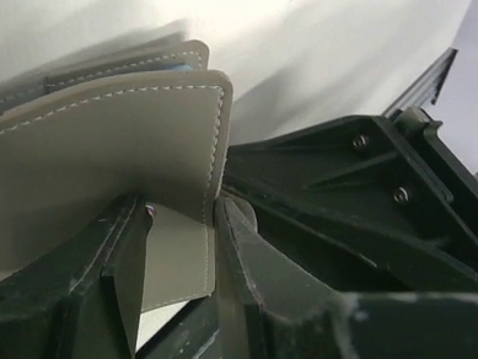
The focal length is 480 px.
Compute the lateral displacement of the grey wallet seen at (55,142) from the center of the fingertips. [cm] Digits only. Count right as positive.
-3.1
